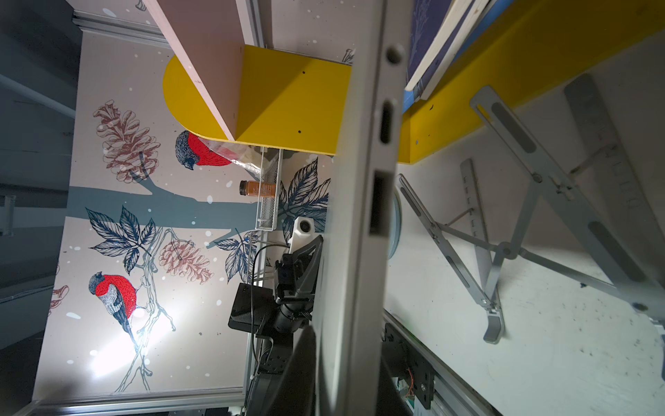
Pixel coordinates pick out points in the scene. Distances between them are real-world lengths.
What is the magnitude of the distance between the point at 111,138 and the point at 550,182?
3.339 ft

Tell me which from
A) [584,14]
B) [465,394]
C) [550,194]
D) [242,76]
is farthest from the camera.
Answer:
[242,76]

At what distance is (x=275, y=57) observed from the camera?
50.2 cm

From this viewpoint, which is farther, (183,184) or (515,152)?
(183,184)

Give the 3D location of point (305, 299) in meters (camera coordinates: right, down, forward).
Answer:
(-0.041, 0.128, 0.345)

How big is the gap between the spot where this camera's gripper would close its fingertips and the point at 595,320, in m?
0.267

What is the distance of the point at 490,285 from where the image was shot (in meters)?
0.290

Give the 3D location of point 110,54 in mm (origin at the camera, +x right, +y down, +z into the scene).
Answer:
(-685, -430, 714)

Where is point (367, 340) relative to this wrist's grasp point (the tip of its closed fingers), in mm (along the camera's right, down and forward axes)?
(7, -23, -43)

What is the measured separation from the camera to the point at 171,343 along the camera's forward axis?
0.708m

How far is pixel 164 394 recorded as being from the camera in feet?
2.256

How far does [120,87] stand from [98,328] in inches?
26.52

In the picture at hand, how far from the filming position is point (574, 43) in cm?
23.5

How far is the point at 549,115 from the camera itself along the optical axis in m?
0.261

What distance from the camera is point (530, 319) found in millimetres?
266

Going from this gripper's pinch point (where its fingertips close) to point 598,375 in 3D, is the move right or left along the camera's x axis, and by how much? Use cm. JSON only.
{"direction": "right", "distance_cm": 23.4}

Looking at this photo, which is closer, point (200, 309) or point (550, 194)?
point (550, 194)

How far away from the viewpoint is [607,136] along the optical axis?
0.212 metres

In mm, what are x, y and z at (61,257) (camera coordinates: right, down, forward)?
(-792, 140, 676)

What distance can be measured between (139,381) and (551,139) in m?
1.065

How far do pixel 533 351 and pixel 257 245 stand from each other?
670 mm

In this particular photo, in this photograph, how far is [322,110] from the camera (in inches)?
20.17

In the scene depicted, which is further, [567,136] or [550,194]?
[567,136]

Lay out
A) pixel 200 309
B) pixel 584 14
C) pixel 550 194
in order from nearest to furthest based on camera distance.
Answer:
pixel 550 194
pixel 584 14
pixel 200 309

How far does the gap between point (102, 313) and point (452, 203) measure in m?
0.976

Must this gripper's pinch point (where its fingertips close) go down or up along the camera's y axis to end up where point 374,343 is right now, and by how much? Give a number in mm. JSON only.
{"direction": "up", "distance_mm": 22}

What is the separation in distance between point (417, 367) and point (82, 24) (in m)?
1.226
